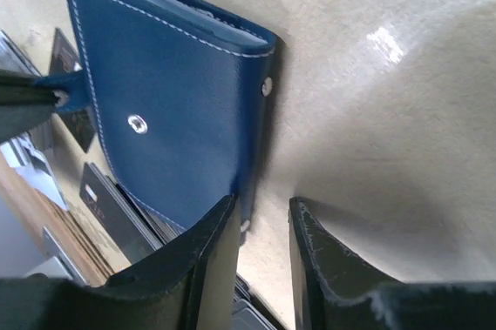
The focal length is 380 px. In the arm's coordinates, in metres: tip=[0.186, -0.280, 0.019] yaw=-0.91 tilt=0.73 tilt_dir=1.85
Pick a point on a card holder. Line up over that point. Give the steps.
Card holder: pixel (173, 71)
Spot straight below the gripper: (279, 191)
Error right in the image ≈ -0.027 m
Error up in the image ≈ 0.051 m
Image right, in the arm's axes = (cos(yaw), sin(yaw)) = (cos(-0.91), sin(-0.91)) = (0.614, -0.790)
Image up, in the arm's axes = (-sin(yaw), cos(yaw)) = (0.790, 0.614)
Move = error right × image right + error up × image up = -0.027 × (0.614, -0.790) + 0.051 × (0.790, 0.614) = (0.024, 0.053) m
Goal = tip + move = (0.186, -0.280) + (0.024, 0.053) = (0.210, -0.227) m
Distance to move = √(0.024² + 0.053²) = 0.058 m
Lined up before moving (within 0.02 m)? 0.058 ≥ 0.02, so no
